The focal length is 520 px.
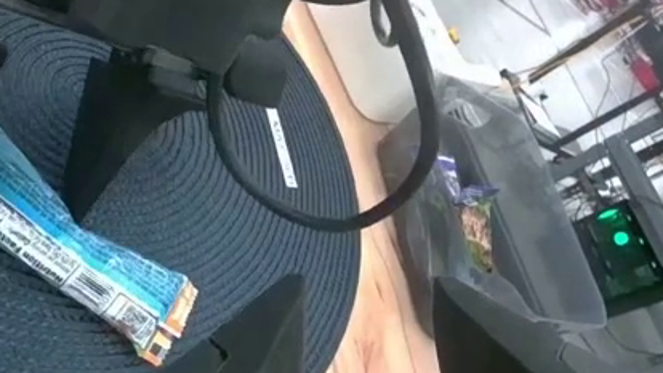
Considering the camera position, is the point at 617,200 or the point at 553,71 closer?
the point at 617,200

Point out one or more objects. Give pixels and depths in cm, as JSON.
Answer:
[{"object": "bar", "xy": [48, 234], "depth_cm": 21.5}]

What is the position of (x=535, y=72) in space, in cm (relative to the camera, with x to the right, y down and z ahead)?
(142.0, -78.9, 368.3)

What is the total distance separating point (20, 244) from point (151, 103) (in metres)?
0.08

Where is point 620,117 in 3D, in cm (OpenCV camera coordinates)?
(177.0, -42.0, 323.2)

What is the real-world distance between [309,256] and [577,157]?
3298mm

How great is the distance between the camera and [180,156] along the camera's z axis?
0.29 metres

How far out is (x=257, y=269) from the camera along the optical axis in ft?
0.95

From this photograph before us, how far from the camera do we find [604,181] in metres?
3.16

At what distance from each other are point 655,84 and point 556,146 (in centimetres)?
64.2

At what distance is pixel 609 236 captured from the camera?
8.999 feet

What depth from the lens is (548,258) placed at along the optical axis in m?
0.44

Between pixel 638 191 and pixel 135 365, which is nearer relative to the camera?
pixel 135 365

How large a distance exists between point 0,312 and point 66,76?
0.13 m

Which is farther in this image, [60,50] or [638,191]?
[638,191]

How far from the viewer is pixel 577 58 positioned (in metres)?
3.48

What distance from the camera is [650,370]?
9.513 feet

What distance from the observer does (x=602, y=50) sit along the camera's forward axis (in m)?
3.36
